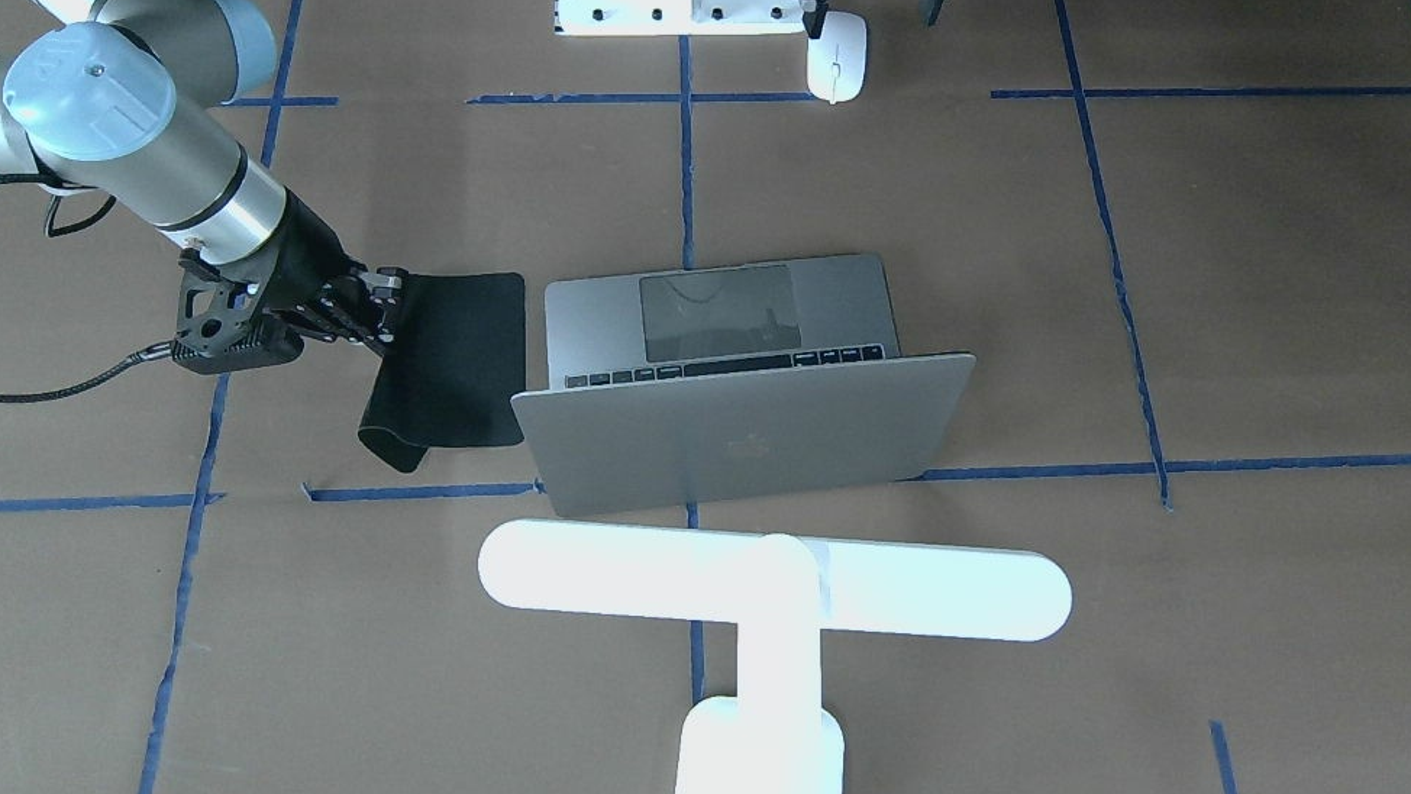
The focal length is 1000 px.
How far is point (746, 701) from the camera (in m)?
0.432
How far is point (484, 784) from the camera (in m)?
0.736
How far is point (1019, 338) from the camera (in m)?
0.907
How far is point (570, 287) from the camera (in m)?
0.898
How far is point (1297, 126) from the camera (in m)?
1.014
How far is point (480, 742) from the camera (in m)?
0.748
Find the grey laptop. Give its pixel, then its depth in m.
(730, 387), 0.653 m
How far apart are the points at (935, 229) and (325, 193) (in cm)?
57.3
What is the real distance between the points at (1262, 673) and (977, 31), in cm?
67.4
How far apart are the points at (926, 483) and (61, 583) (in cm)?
69.4
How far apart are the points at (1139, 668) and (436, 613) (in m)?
0.553
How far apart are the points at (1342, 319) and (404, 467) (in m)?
0.846
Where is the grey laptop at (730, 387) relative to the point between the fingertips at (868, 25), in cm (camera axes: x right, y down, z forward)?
-9.9, 26.5, -8.5
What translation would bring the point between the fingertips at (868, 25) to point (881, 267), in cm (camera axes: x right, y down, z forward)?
3.2, 16.1, 18.8
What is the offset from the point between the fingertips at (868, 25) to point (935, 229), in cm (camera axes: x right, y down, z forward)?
8.7, 12.2, 21.7
